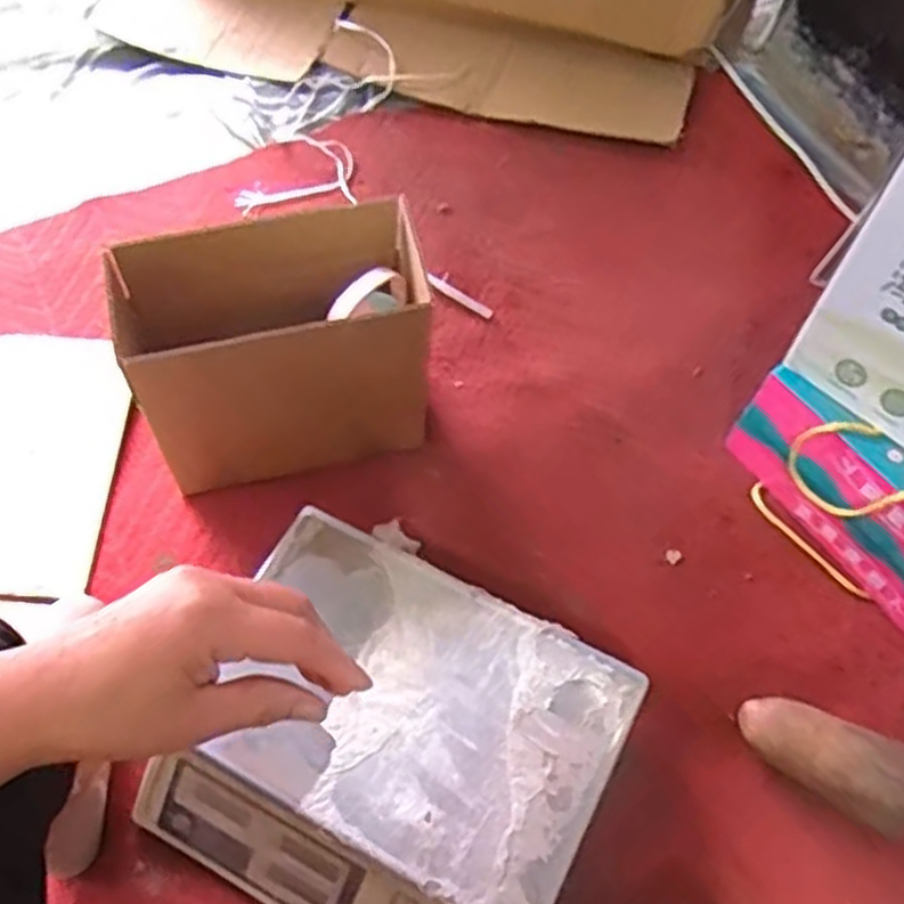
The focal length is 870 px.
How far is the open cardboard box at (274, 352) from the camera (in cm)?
82.8
